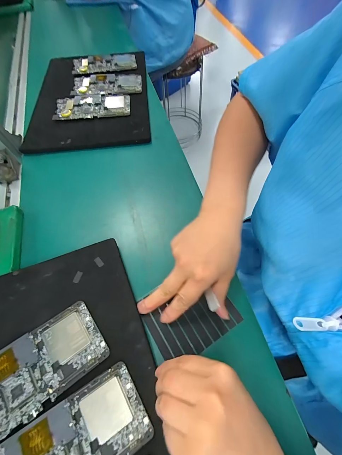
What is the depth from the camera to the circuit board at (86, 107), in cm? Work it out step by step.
Opposite edges: (56, 109), (130, 105)
Physical span parallel to the image plane ~ 16.0 cm
Span in pixels = sqrt((130 - 56)**2 + (109 - 105)**2) = 74 px
Focal length ~ 210 px
Distance = focal length * physical span / span in pixels = 210 * 16.0 / 74 = 45.4 cm
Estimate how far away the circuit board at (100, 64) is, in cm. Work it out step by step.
Opposite edges: (72, 67), (136, 62)
Physical span parallel to the image plane ~ 16.2 cm
Span in pixels = sqrt((136 - 72)**2 + (67 - 62)**2) = 64 px
Distance = focal length * physical span / span in pixels = 210 * 16.2 / 64 = 53.2 cm
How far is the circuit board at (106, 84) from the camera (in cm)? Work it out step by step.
Opposite edges: (73, 85), (142, 84)
Physical span parallel to the image plane ~ 16.0 cm
Span in pixels = sqrt((142 - 73)**2 + (85 - 84)**2) = 69 px
Distance = focal length * physical span / span in pixels = 210 * 16.0 / 69 = 48.7 cm
